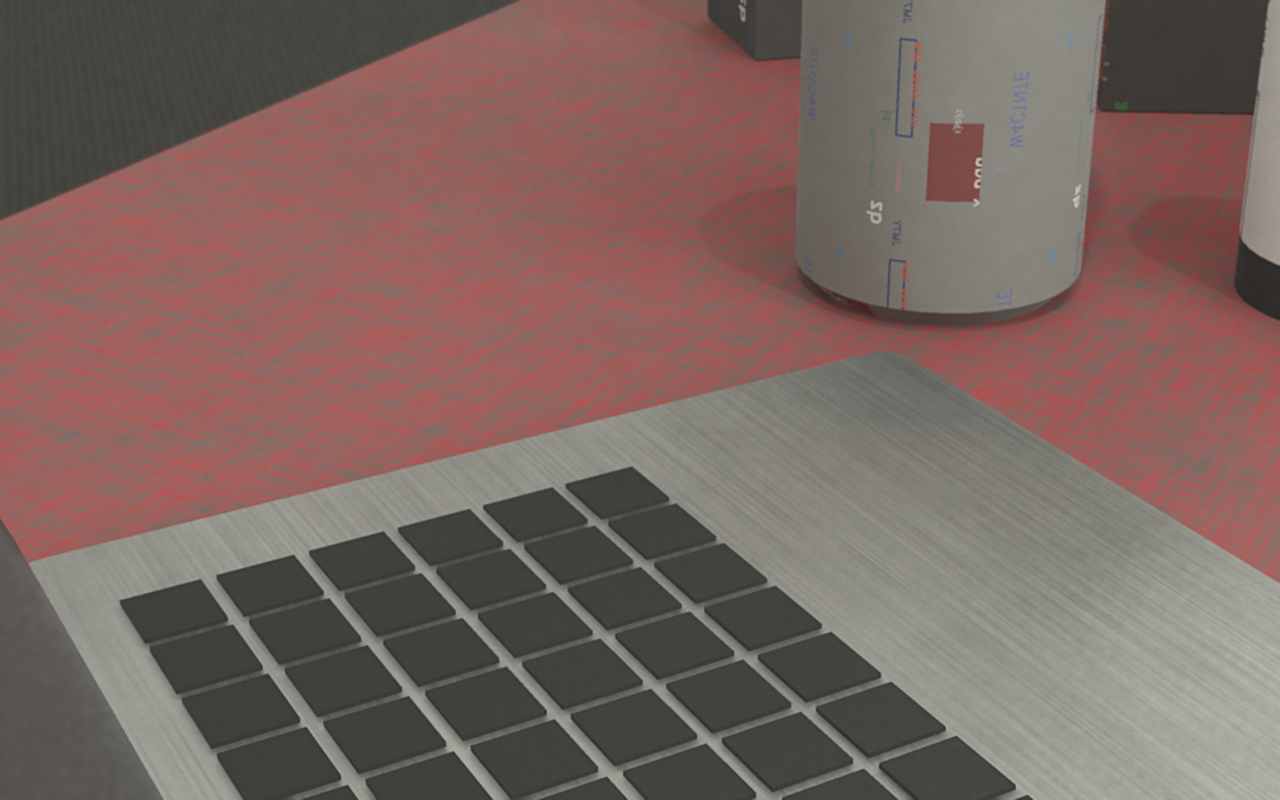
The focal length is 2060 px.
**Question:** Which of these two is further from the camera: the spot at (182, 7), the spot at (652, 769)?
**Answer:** The spot at (182, 7)

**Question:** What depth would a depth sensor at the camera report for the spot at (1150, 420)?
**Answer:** 48.6 cm

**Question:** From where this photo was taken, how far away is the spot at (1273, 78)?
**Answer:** 52.4 cm

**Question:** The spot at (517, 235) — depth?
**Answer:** 59.9 cm

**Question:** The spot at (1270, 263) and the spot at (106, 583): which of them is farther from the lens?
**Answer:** The spot at (1270, 263)

